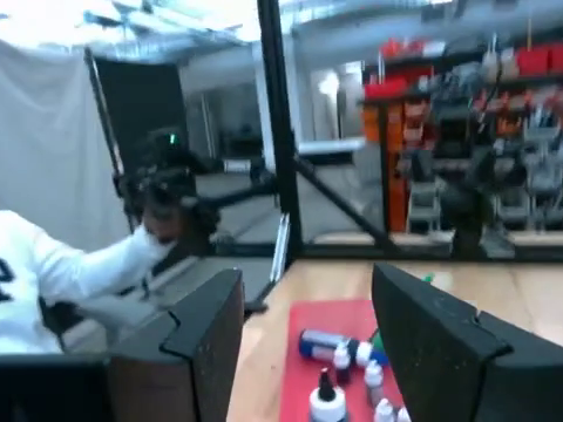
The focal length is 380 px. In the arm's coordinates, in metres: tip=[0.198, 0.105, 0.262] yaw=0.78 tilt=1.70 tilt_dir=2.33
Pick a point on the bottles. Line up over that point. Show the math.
Bottles: pixel (347, 369)
Spot straight below the gripper: below the picture
Gap right in the picture ≈ 0.044 m
Gap up in the picture ≈ 0.301 m
Picture right, in the arm's axes = (cos(yaw), sin(yaw)) = (cos(0.78), sin(0.78)) = (0.711, 0.703)
Picture up, in the arm's axes = (-sin(yaw), cos(yaw)) = (-0.703, 0.711)
Move = gap right * picture right + gap up * picture up = 0.044 * (0.711, 0.703) + 0.301 * (-0.703, 0.711) = (-0.180, 0.245) m
Goal = tip + move = (0.198, 0.105) + (-0.180, 0.245) = (0.018, 0.350) m
Distance to move = sqrt((-0.180)^2 + 0.245^2) = 0.304 m
Lined up before moving (within 0.02 m)? 0.304 >= 0.02, so no
